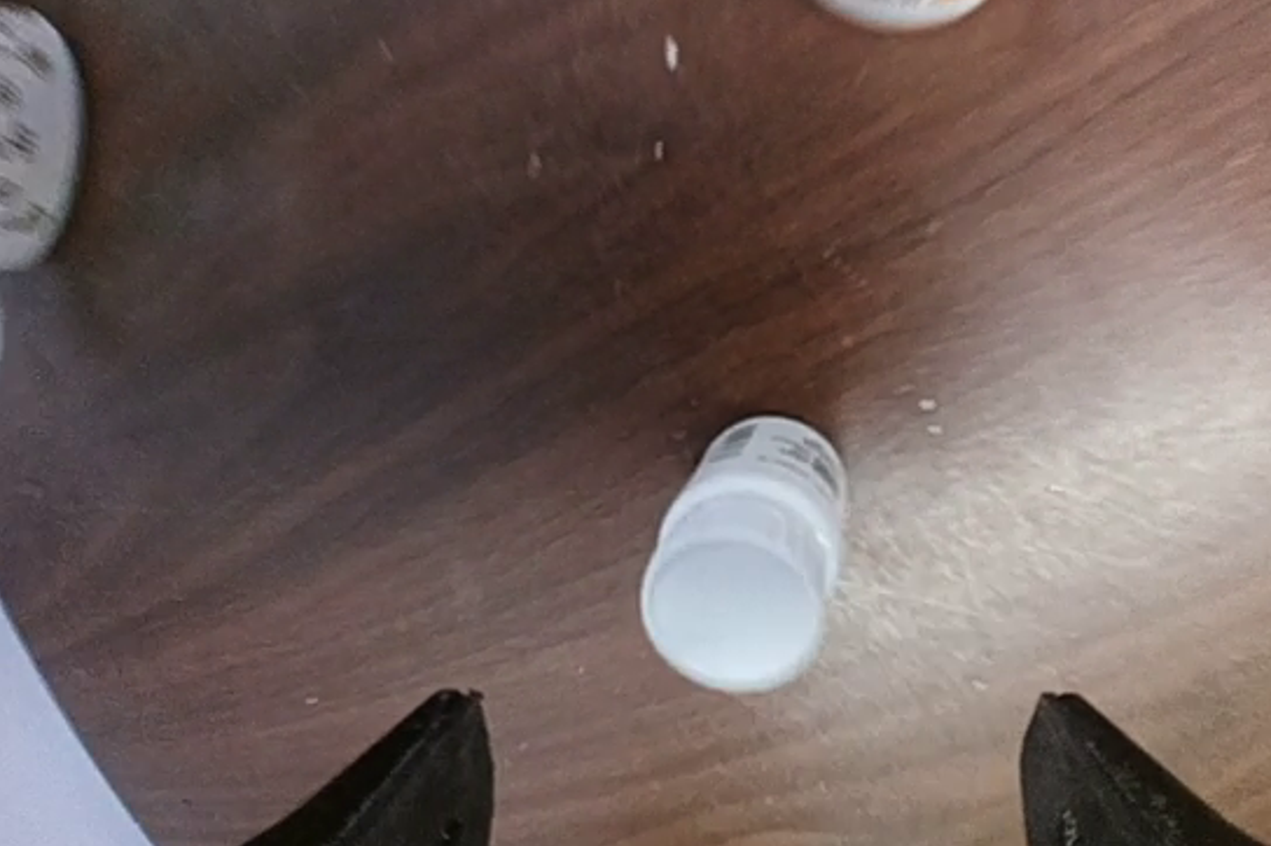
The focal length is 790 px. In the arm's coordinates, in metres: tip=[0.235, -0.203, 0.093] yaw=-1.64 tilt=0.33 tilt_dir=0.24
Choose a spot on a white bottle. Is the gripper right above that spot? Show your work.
White bottle: at (741, 576)
Going straight down, the gripper lands at: (775, 651)
Error right in the picture ≈ -0.006 m
Error up in the picture ≈ 0.014 m
Picture right, in the arm's axes = (cos(yaw), sin(yaw)) = (cos(-1.64), sin(-1.64)) = (-0.069, -0.998)
Picture up, in the arm's axes = (-sin(yaw), cos(yaw)) = (0.998, -0.069)
Move = error right × picture right + error up × picture up = -0.006 × (-0.069, -0.998) + 0.014 × (0.998, -0.069) = (0.014, 0.005) m
Goal = tip + move = (0.235, -0.203) + (0.014, 0.005) = (0.249, -0.198) m
Length of the move = √(0.014² + 0.005²) = 0.015 m
Lined up (within 0.02 m)? 0.015 < 0.02, so yes
